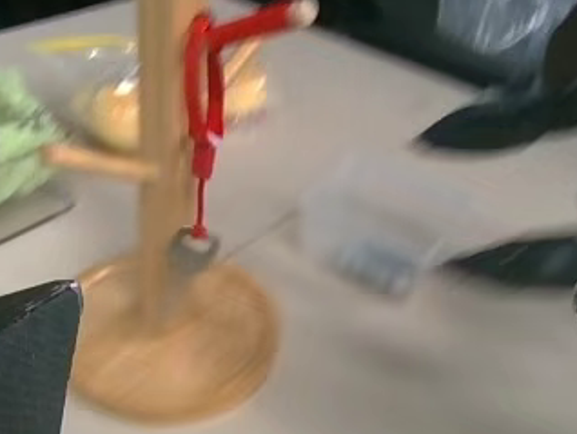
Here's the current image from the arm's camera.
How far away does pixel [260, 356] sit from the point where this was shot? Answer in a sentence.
That's 39.6 cm.
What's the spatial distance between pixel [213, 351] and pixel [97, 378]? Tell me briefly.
About 6.4 cm apart.
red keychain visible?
Yes.
